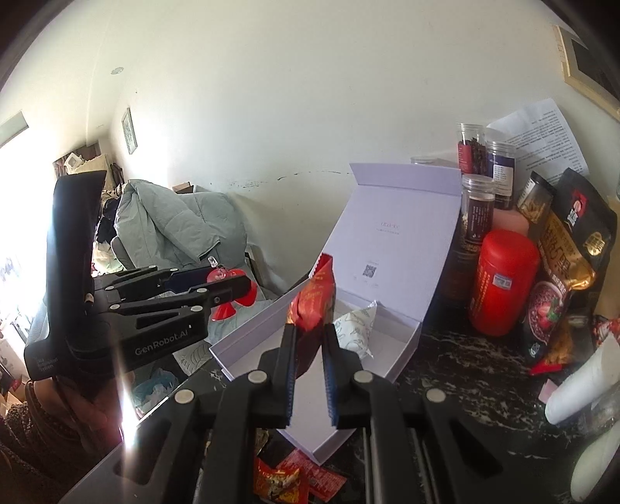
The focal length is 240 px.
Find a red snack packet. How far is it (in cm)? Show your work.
Location: (310, 310)
Endpoints: (290, 304), (327, 323)
Size in the image = sqrt((327 - 290)^2 + (323 - 304)^2) = 42 px
Actual size ≈ 2.2 cm
Depth = focal length * actual size / size in the image = 240 * 2.2 / 42 = 12.6 cm
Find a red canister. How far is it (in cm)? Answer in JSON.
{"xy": [508, 261], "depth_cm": 23.6}
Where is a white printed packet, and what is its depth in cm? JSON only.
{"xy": [353, 328], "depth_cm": 31.1}
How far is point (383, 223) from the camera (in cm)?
40.1
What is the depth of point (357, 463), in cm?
20.4
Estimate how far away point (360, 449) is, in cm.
21.9
